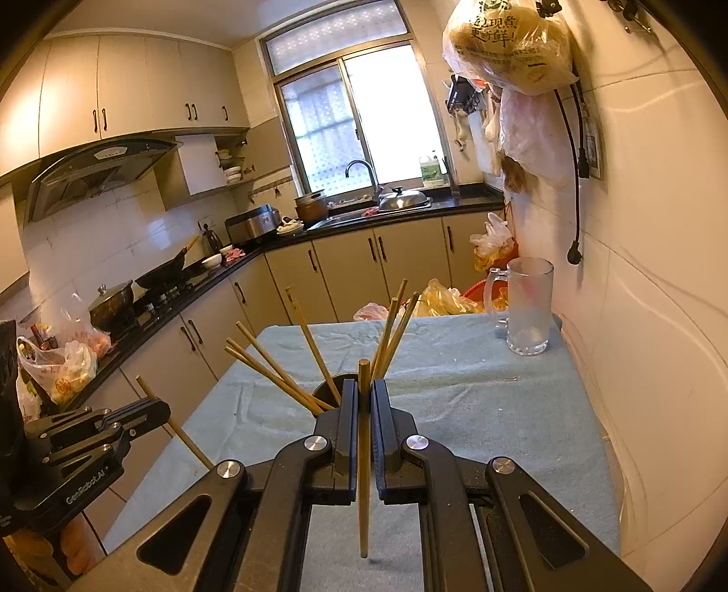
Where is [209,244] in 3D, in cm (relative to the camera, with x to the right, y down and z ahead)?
(-106.4, -49.5, 174.8)

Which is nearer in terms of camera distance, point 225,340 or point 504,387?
point 504,387

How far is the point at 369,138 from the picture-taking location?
5.726ft

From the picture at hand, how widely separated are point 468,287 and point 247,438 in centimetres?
137.2

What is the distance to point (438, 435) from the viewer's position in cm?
34.0

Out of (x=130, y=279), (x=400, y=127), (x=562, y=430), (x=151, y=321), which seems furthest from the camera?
(x=400, y=127)

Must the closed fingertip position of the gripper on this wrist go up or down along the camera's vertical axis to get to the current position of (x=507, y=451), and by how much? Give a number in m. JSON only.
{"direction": "down", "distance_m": 0.135}

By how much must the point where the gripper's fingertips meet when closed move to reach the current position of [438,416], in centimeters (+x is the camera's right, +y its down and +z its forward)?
(11.3, 10.9, 24.1)

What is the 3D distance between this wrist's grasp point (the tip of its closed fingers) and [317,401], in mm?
188

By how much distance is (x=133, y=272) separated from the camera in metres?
1.24

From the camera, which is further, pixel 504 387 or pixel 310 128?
pixel 310 128

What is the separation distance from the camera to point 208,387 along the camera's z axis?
1180 millimetres

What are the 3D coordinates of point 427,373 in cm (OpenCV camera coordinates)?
(11.4, 9.8, 45.2)

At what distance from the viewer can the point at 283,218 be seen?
2.00 m

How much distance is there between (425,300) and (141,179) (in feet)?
6.07

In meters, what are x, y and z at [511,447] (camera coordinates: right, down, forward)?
(0.194, 0.169, 0.287)

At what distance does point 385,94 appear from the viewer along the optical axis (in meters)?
1.54

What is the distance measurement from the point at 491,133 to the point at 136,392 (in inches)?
61.63

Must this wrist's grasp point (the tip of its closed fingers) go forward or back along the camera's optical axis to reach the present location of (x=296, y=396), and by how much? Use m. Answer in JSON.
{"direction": "forward", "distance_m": 0.154}

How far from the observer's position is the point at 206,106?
1.28 m

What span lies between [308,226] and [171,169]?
1029mm

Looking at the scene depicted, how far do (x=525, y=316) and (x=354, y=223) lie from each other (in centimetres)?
120.4

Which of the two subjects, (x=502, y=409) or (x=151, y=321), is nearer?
(x=502, y=409)

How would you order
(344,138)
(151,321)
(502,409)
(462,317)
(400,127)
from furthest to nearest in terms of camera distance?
(344,138) > (400,127) > (151,321) > (462,317) > (502,409)

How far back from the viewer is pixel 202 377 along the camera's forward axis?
1.15 meters

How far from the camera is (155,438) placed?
0.84m

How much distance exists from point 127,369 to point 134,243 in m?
0.92
